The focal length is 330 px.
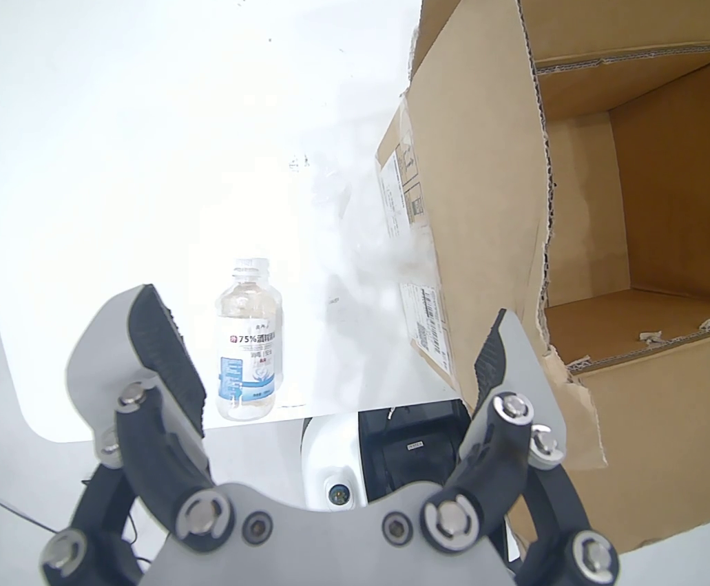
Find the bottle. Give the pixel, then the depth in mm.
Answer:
(249,340), 341 mm

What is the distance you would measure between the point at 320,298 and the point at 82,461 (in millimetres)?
1177

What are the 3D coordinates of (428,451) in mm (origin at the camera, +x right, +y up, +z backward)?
(186, -398, -829)

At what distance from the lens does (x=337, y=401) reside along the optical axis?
16.71 inches

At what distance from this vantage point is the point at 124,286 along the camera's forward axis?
1.223ft

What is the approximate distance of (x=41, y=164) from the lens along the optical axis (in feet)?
1.128

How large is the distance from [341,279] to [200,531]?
0.357m

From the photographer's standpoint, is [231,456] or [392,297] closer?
[392,297]

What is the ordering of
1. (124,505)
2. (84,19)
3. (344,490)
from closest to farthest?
(124,505), (84,19), (344,490)

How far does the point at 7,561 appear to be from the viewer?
3.191 feet

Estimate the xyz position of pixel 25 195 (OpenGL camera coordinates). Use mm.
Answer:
(-392, 117, -345)

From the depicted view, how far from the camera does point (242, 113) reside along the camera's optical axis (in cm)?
36.6

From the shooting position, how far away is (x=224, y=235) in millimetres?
381

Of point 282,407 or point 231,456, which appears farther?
point 231,456

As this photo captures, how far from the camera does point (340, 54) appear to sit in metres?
0.369

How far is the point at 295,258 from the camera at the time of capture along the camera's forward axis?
39.5 centimetres

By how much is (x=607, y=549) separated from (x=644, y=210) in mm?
437

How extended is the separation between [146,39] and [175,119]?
0.096 m
